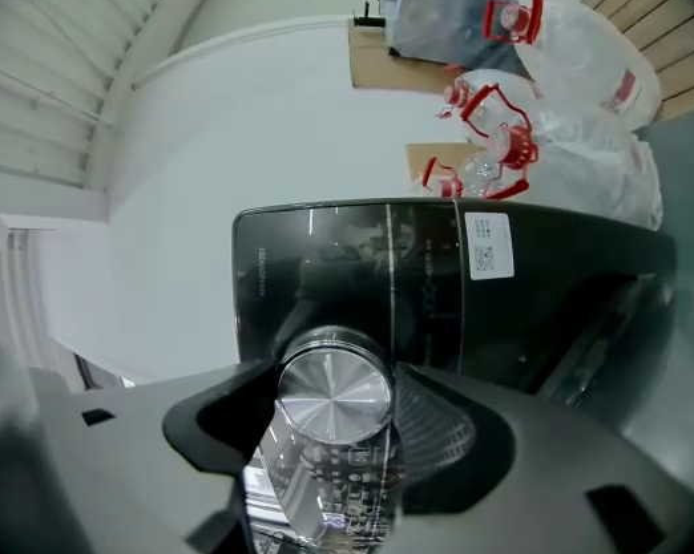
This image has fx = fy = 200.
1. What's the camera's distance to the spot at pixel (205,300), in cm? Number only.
89.6
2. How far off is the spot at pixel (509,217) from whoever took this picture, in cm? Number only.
10.4
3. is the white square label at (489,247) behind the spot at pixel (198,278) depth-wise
No.
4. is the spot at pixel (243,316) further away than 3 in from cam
Yes.
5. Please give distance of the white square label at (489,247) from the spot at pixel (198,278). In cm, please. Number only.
115.2
